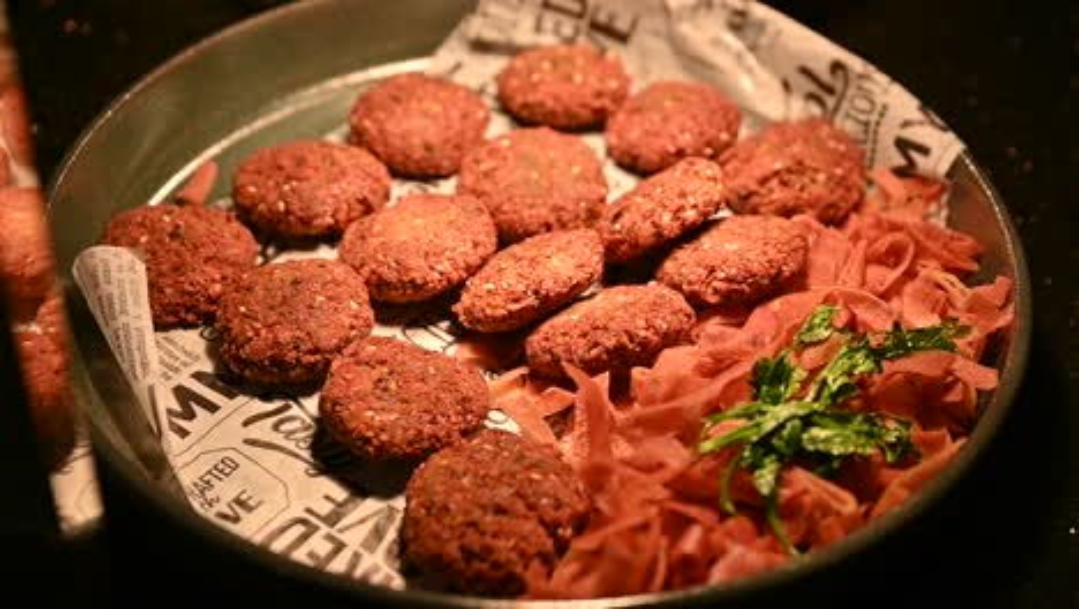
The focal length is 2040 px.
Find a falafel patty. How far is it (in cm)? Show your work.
Pixel: (492, 513)
Edge pixels: (404, 545), (579, 483)
Size in the image = sqrt((579 - 404)^2 + (545 - 483)^2) = 186 px
Physical size ≈ 5.2 cm
Depth = focal length * physical size / size in the image = 2040 * 5.2 / 186 = 57.0 cm
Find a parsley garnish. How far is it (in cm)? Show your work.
Pixel: (817, 409)
Edge pixels: (720, 483), (953, 321)
Size in the image = sqrt((953 - 720)^2 + (483 - 321)^2) = 284 px
Physical size ≈ 8.2 cm
Depth = focal length * physical size / size in the image = 2040 * 8.2 / 284 = 58.9 cm
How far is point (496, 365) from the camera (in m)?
0.650
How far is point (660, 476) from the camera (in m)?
0.585
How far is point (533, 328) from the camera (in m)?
0.649
